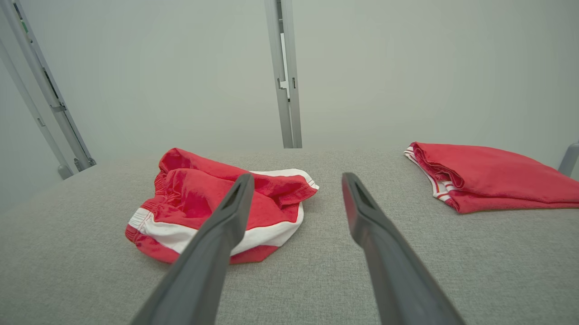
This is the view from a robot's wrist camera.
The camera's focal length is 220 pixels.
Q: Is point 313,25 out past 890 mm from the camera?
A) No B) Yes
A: A
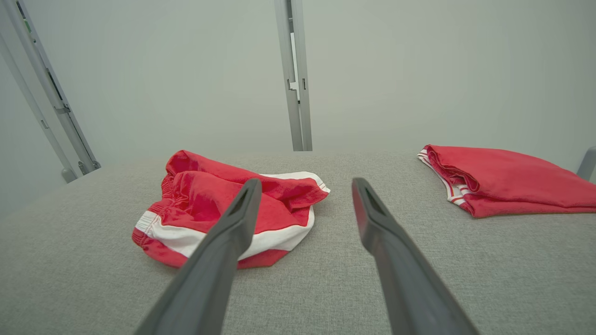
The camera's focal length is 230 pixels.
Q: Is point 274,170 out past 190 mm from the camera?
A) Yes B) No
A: A
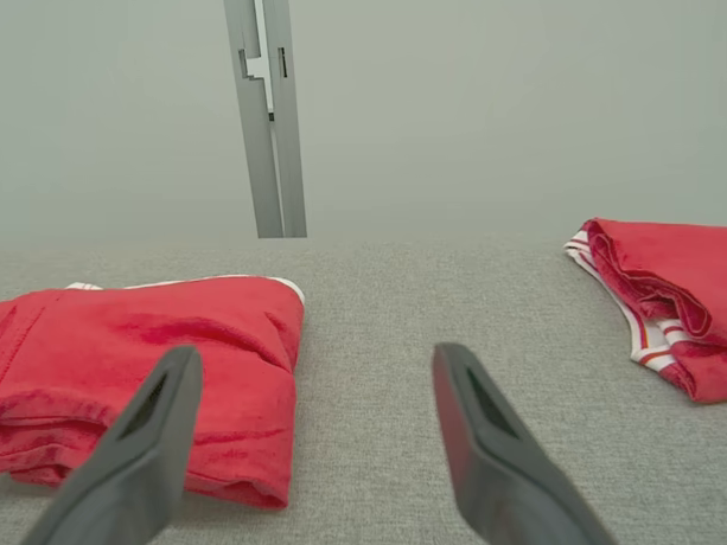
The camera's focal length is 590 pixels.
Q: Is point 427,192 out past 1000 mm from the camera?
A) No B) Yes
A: A
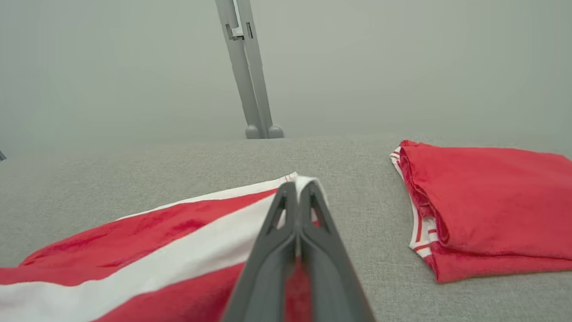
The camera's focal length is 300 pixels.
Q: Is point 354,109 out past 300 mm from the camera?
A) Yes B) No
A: A
